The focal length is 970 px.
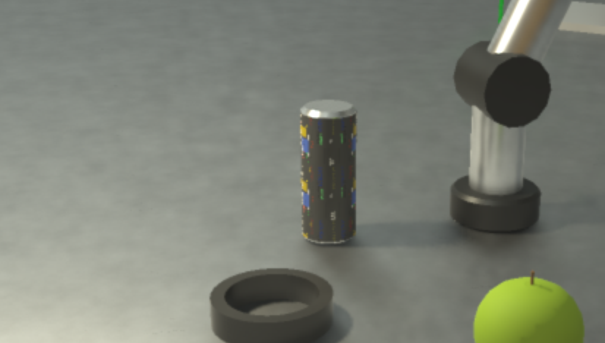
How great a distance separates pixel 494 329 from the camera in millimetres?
668

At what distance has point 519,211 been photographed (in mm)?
955

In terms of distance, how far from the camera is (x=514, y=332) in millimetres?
659

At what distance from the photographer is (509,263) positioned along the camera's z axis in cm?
89.5

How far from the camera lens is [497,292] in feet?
2.250

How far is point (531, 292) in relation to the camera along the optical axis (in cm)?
67.2

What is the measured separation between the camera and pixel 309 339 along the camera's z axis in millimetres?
764
